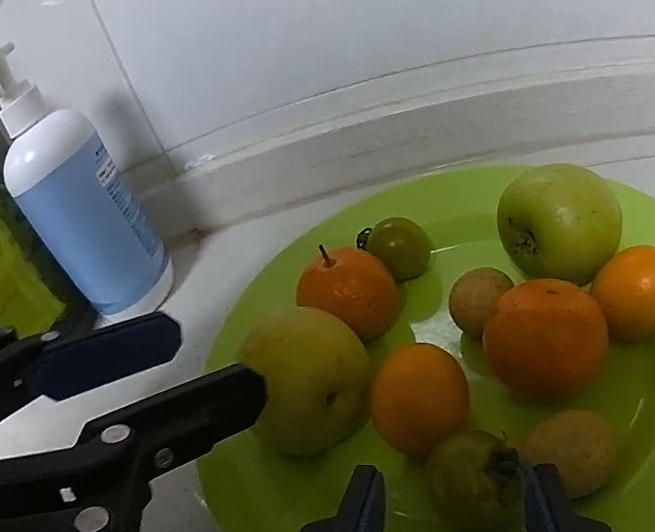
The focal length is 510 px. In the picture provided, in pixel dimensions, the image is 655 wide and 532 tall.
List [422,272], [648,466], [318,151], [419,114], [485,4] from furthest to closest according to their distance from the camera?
1. [318,151]
2. [419,114]
3. [485,4]
4. [422,272]
5. [648,466]

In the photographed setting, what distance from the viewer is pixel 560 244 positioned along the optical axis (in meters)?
0.169

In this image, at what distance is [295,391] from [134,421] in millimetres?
58

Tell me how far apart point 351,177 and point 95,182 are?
15.6 centimetres

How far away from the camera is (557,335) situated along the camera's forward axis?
0.141 m

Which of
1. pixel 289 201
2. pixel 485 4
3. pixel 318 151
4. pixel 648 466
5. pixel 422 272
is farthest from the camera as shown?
pixel 289 201

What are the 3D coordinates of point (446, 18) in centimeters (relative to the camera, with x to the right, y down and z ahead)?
(5.9, -14.4, 26.1)

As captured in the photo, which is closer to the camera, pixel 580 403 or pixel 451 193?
pixel 580 403

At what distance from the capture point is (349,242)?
0.820 feet

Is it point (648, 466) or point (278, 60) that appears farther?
point (278, 60)

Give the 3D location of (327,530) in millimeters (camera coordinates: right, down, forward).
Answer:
(-2, 51, 89)

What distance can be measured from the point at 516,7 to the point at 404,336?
0.652 ft

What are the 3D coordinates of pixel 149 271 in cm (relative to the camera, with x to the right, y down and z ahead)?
(-10.8, 0.0, 29.3)

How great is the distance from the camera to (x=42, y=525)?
0.075 m

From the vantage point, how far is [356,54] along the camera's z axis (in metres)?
0.282

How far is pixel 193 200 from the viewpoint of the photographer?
33.9 centimetres

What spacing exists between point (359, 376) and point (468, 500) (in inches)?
2.26

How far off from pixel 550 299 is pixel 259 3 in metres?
0.231

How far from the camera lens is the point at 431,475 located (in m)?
0.133

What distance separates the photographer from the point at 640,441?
12.8 cm

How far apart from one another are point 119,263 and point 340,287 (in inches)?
6.02

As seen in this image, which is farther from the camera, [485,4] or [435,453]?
[485,4]

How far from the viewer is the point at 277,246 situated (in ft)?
0.999
